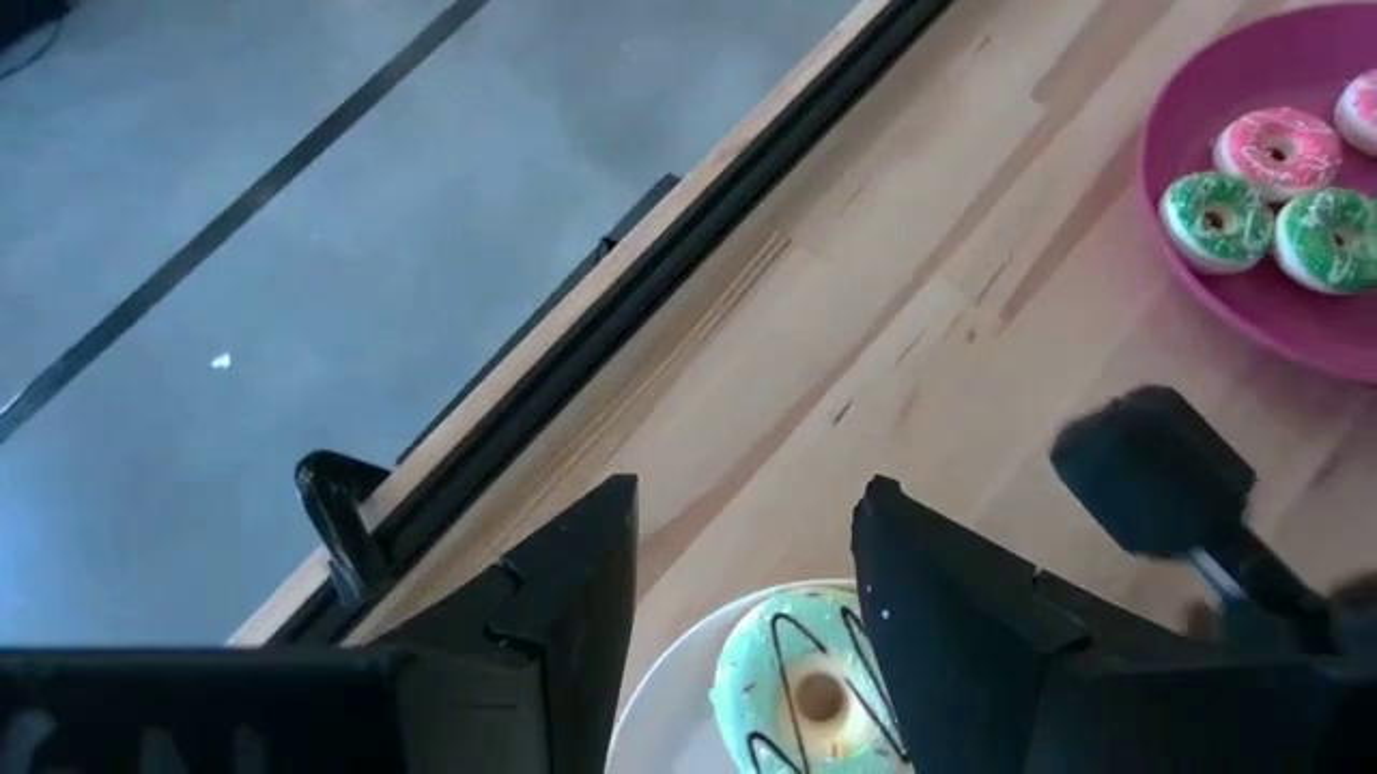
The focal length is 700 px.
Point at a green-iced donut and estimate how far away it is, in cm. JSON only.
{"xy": [1326, 222], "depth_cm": 30.3}
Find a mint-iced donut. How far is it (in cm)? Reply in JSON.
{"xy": [1216, 216], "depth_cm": 31.4}
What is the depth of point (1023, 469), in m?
0.315
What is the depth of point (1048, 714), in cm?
5.8
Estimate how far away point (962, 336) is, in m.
0.342
